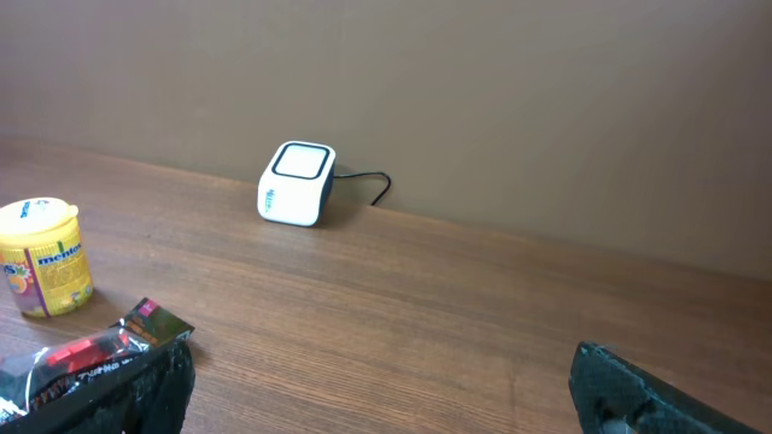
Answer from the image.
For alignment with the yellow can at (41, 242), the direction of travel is left.
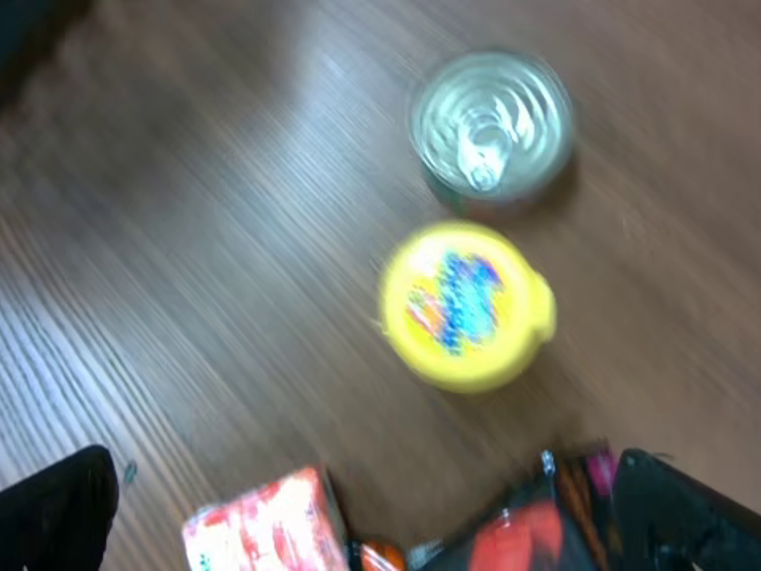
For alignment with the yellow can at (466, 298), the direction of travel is right.
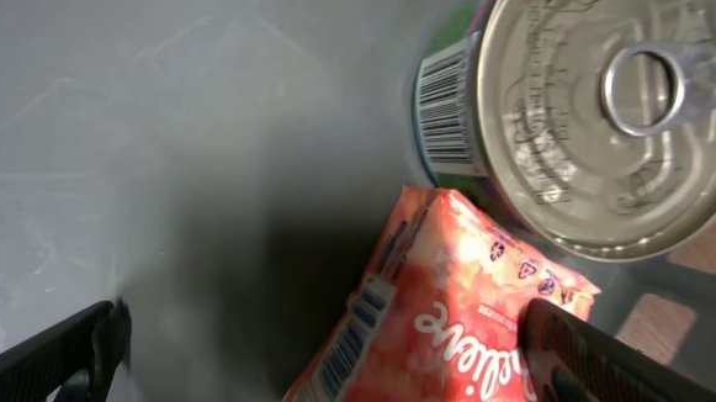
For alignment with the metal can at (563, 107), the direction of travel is right.
